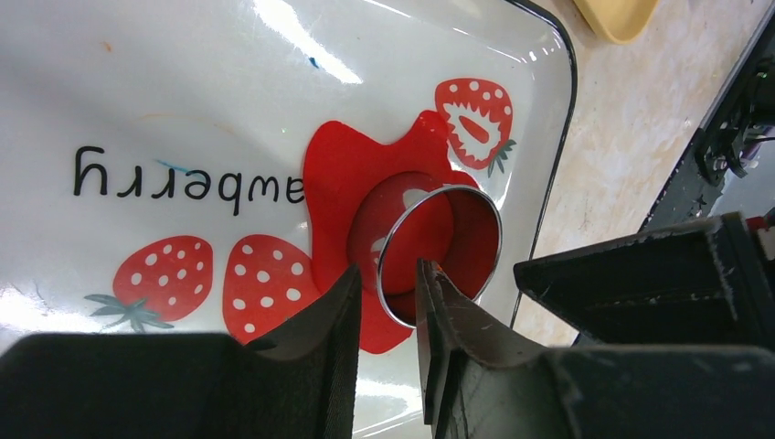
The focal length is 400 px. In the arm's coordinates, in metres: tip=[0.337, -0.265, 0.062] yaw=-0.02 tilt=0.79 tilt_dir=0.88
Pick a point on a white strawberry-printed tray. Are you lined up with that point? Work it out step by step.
White strawberry-printed tray: pixel (184, 105)
Spot straight below the gripper: (364, 252)
Error right in the picture ≈ -0.061 m
Error up in the picture ≈ 0.060 m
Picture right, in the arm's axes = (cos(yaw), sin(yaw)) = (cos(-0.02), sin(-0.02)) = (1.000, -0.020)
Picture up, in the arm's axes = (-sin(yaw), cos(yaw)) = (0.020, 1.000)
Move = error right · picture right + error up · picture up = -0.061 · (1.000, -0.020) + 0.060 · (0.020, 1.000) = (-0.060, 0.061) m
Goal = tip + move = (0.337, -0.265) + (-0.060, 0.061) = (0.277, -0.204) m
Length of the move = √((-0.060)² + 0.061²) = 0.086 m
Lined up (within 0.02 m)? 0.086 ≥ 0.02, so no
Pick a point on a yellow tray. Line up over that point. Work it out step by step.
Yellow tray: pixel (617, 18)
Spot straight below the gripper: (364, 252)
Error right in the picture ≈ 0.192 m
Error up in the picture ≈ 0.115 m
Picture right, in the arm's axes = (cos(yaw), sin(yaw)) = (cos(-0.02), sin(-0.02)) = (1.000, -0.020)
Picture up, in the arm's axes = (-sin(yaw), cos(yaw)) = (0.020, 1.000)
Move = error right · picture right + error up · picture up = 0.192 · (1.000, -0.020) + 0.115 · (0.020, 1.000) = (0.194, 0.111) m
Goal = tip + move = (0.337, -0.265) + (0.194, 0.111) = (0.531, -0.154) m
Length of the move = √(0.194² + 0.111²) = 0.224 m
Lined up already (within 0.02 m)? 0.224 ≥ 0.02, so no
